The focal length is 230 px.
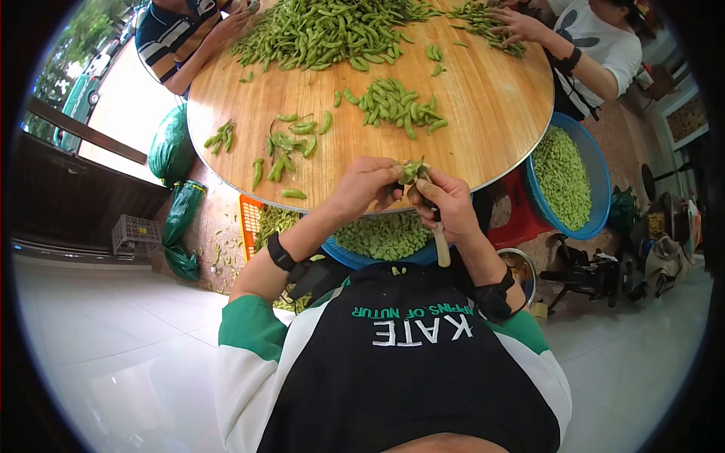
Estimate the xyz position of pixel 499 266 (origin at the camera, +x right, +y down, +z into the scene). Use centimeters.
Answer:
(21.0, 7.5, 31.7)

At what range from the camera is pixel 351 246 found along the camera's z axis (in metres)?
0.582

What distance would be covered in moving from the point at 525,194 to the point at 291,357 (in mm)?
799

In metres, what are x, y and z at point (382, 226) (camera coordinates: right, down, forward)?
(0.041, 0.019, 0.603)

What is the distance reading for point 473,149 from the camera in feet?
1.312

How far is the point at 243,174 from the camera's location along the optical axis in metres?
0.433

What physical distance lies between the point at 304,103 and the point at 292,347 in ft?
1.501

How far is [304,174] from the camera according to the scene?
16.63 inches

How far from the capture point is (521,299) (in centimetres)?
32.3

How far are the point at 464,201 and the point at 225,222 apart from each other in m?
1.417

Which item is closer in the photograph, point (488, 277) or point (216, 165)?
point (488, 277)

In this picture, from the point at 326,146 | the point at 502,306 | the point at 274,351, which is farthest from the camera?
the point at 326,146

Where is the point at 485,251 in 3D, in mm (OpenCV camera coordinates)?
(177, 49, 310)

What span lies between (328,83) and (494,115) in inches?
14.51

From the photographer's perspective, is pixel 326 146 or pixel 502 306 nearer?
pixel 502 306

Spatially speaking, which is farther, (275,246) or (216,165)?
(216,165)

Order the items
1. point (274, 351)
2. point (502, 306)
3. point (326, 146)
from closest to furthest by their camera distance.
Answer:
1. point (274, 351)
2. point (502, 306)
3. point (326, 146)

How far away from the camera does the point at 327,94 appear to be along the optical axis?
0.443 metres

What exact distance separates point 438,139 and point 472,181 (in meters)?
0.103

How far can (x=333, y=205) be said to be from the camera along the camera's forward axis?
0.955ft

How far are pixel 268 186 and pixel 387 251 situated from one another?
0.325 meters

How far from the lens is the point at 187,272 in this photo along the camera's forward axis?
1.115 m

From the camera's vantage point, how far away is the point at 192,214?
4.191 ft
